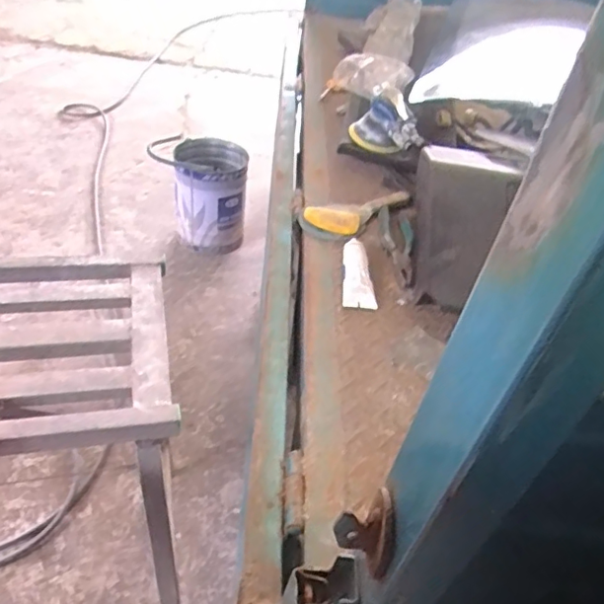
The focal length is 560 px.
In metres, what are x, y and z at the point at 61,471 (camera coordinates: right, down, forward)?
(-0.591, 0.416, 1.368)

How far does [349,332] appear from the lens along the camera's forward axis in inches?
31.90

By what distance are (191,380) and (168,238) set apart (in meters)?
0.795

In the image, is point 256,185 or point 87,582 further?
point 256,185

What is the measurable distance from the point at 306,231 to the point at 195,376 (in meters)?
0.785

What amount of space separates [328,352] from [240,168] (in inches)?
53.16

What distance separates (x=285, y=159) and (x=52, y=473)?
0.946 meters

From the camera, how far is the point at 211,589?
1202 mm

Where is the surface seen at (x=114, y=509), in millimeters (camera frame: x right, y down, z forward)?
(-437, 485, 1299)

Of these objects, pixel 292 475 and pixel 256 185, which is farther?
pixel 256 185

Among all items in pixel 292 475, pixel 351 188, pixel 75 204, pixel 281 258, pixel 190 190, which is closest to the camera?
pixel 292 475

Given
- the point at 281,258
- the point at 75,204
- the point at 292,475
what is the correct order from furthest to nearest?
1. the point at 75,204
2. the point at 281,258
3. the point at 292,475

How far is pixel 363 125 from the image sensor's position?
46.81 inches

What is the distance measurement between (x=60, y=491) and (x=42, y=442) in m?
0.808

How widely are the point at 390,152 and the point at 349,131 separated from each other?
10.7 centimetres

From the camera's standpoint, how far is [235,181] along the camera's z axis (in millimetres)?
2002

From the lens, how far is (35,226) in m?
2.215

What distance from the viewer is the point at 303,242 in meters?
0.986

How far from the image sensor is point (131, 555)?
1237mm

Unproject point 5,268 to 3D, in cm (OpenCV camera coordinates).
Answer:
(-46.9, -5.2, 88.0)

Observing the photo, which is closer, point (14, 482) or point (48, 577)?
point (48, 577)

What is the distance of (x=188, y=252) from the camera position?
2119 millimetres

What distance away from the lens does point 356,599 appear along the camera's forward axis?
31.5cm
